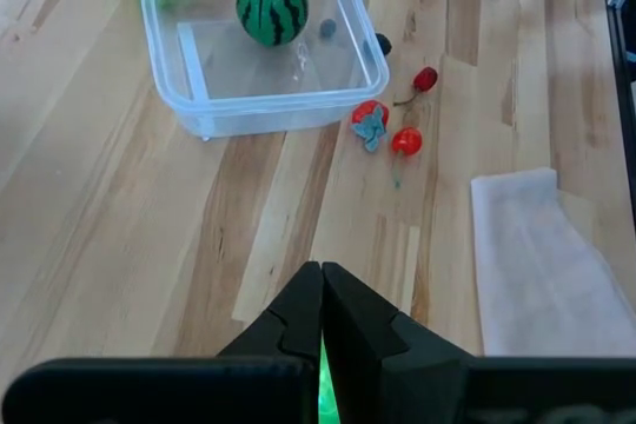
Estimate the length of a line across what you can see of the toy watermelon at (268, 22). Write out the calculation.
Physical span ~ 5.4 cm
Opposite edges: (242, 22), (305, 22)
Apparent span = 305 - 242 = 63 px
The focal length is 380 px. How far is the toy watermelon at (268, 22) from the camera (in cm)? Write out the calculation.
Depth = focal length * physical span / apparent span = 380 * 5.4 / 63 = 32.6 cm
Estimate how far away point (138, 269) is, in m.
0.259
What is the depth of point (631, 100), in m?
0.443
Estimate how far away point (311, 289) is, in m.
0.085
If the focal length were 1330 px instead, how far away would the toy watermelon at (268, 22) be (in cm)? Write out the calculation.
Depth = focal length * physical span / apparent span = 1330 * 5.4 / 63 = 114.0 cm
